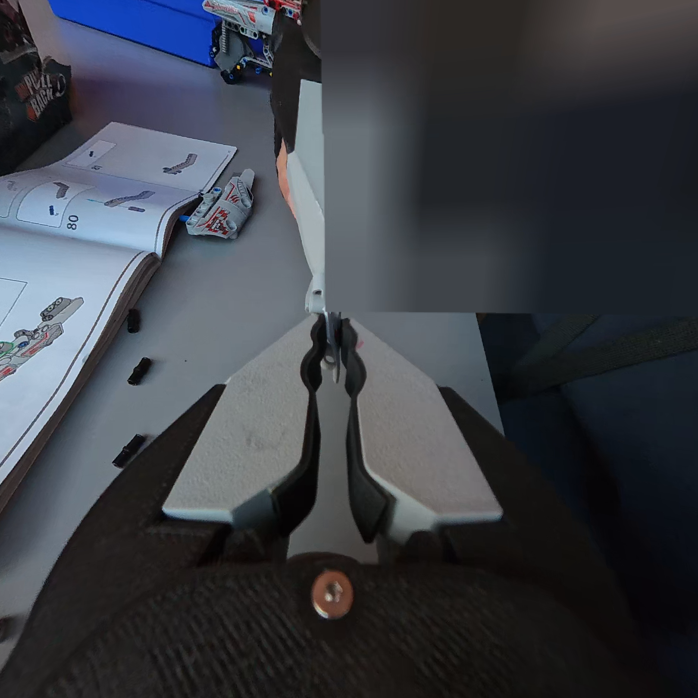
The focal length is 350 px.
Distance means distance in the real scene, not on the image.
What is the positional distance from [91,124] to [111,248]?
222 millimetres

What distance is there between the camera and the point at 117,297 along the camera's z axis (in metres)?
0.195

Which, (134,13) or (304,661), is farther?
(134,13)

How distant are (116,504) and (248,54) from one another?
56.4cm

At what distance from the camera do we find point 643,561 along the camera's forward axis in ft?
0.534

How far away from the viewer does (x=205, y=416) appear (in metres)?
0.084

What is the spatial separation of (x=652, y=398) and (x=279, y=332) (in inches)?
7.90

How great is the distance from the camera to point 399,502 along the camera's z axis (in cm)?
6.6

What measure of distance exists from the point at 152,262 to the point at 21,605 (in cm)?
18.6

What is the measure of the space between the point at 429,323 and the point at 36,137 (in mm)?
368

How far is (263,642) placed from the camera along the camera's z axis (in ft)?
0.146

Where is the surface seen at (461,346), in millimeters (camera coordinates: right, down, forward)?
(77, -2, 245)

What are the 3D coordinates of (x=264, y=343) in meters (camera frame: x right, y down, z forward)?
(-0.054, -0.003, 0.215)

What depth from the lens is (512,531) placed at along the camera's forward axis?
2.46 inches

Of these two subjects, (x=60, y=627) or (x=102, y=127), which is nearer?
(x=60, y=627)

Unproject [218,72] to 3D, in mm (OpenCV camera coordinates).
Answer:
(-183, -385, 481)

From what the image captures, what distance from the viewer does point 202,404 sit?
0.087 m

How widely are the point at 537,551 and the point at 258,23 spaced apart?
560mm

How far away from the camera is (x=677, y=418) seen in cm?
16.1

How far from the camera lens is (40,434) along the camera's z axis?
5.95 inches

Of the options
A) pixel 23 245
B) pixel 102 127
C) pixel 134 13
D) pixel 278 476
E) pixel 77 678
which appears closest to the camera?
pixel 77 678

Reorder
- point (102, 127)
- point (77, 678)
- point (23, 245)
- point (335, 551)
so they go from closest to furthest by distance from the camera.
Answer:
point (77, 678), point (335, 551), point (23, 245), point (102, 127)

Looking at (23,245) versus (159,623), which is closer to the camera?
(159,623)
